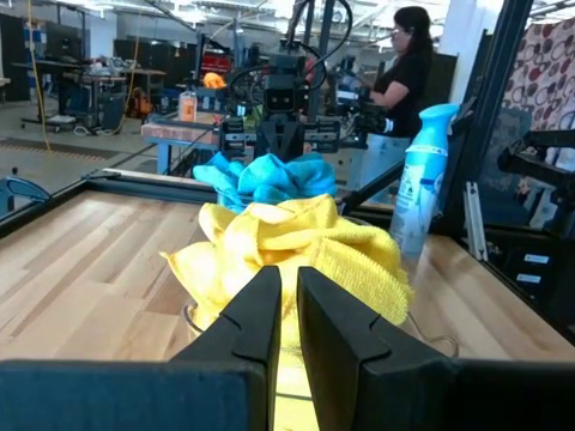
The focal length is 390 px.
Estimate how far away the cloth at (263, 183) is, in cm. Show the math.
True span ≈ 19.0 cm
Edges: (204, 183), (334, 183)
Span in pixels = 334 - 204 = 130 px
Distance from the camera = focal length × true span / span in pixels = 390 × 19.0 / 130 = 57.0 cm
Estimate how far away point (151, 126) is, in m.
1.893
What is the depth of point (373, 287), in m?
0.227
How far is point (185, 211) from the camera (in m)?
0.718
